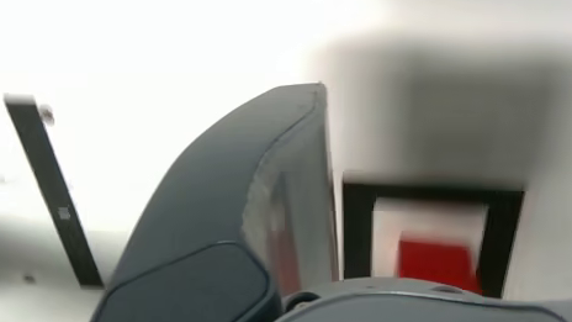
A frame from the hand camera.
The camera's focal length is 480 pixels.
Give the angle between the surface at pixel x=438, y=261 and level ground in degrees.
roughly 76°
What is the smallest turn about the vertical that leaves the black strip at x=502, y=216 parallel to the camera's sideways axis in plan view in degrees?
roughly 86°
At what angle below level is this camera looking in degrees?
roughly 55°
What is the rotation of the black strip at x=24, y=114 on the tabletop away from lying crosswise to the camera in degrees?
roughly 85°
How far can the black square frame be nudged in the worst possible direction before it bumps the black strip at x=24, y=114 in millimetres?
roughly 171 millimetres
